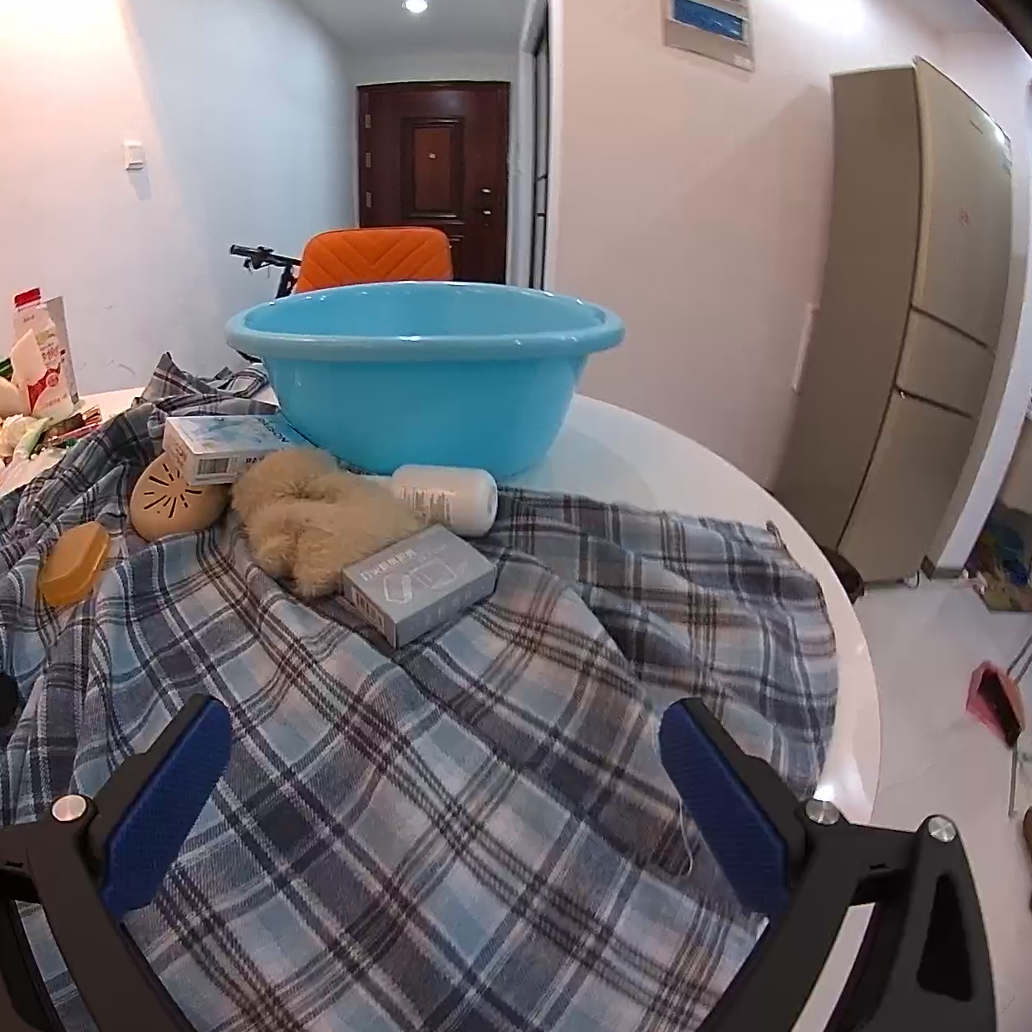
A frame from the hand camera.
Q1. Reading the photo right to left like a line of Arabic text, do you come to the amber soap bar after or before the photo's centre?
A1. after

Q2. If I push the amber soap bar from its left side, will it move away from the centre or toward the centre of the photo?
A2. toward the centre

Q3. From the camera's view, which side of the round tan disc should you push, right or left, to slide it away from the white bottle @ (448,494)?
A3. right

Q4. Tapping the RAISON box @ (228,445) on its left edge sends it which way, toward the centre or away from the centre of the image?
A4. toward the centre

Q5. Working right-to-left across the frame, which of the white bottle @ (448,494) and the round tan disc gets handled last, the round tan disc or the white bottle @ (448,494)?
A5. the round tan disc

